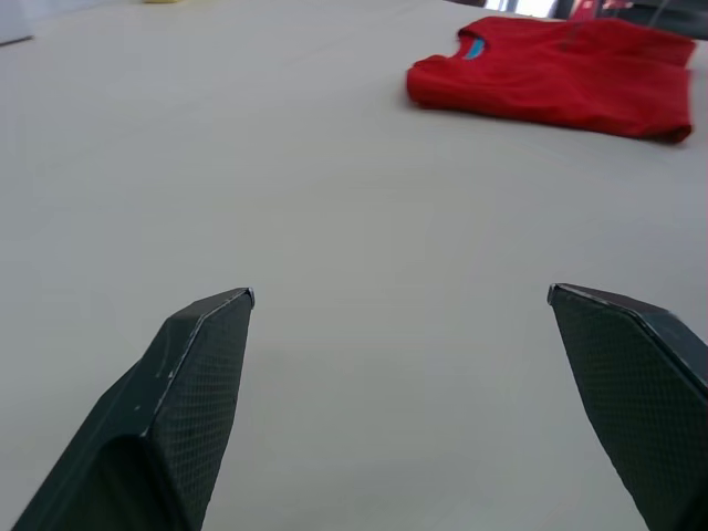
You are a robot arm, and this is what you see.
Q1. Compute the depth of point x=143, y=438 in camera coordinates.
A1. 5.4 cm

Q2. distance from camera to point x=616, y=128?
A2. 34.8 cm

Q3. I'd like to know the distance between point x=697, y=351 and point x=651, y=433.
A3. 1.4 cm

